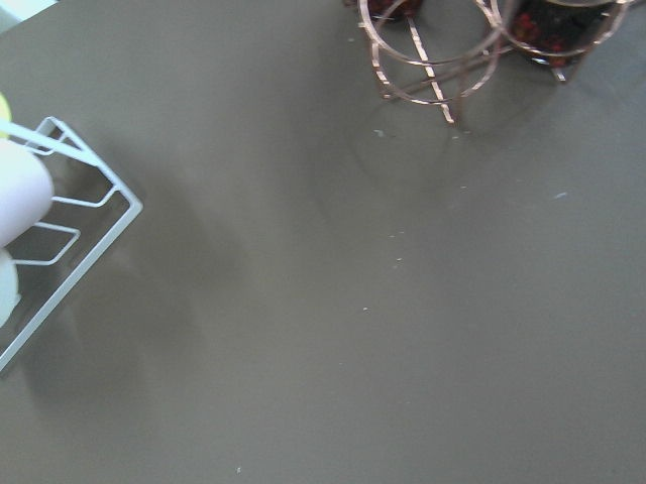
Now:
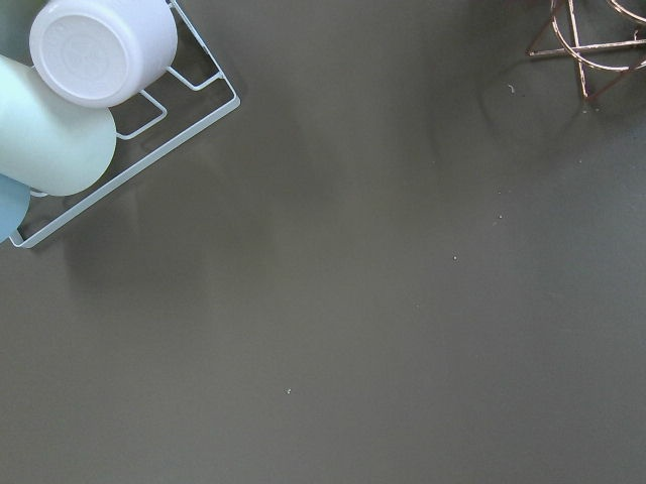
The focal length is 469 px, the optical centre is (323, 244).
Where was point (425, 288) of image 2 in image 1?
[340, 344]
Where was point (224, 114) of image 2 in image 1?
[130, 220]
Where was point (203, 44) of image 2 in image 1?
[98, 164]
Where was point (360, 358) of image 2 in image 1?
[294, 424]
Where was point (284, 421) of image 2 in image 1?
out of view
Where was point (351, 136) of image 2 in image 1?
[244, 214]
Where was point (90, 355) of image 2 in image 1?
[61, 464]
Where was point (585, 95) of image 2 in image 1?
[452, 121]
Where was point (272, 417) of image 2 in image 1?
out of view
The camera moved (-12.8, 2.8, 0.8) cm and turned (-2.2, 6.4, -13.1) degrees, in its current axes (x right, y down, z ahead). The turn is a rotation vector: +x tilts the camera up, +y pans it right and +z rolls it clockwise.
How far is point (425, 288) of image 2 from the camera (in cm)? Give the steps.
In image 1: (340, 344)
Lens distortion: small
Corrected for the turn = (340, 344) rotated by (2.2, -6.4, 13.1) degrees = (267, 321)
Shift in x = 267 - 425 = -158 px
Pixels from centre = 267 - 323 = -56 px
Depth = (focal length * move right - pixels from centre * move ahead) / shift = (469 * (-12.8) - (-56) * 0.8) / (-158) = (-6003.2 - (-44.8)) / (-158) = -5958.4 / (-158) = 37.7 cm
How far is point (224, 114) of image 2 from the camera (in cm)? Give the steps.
In image 1: (130, 220)
Lens distortion: small
Corrected for the turn = (130, 220) rotated by (2.2, -6.4, 13.1) degrees = (78, 148)
Shift in x = 78 - 224 = -146 px
Pixels from centre = 78 - 323 = -245 px
Depth = (focal length * move right - pixels from centre * move ahead) / shift = (469 * (-12.8) - (-245) * 0.8) / (-146) = (-6003.2 - (-196)) / (-146) = -5807.2 / (-146) = 39.8 cm
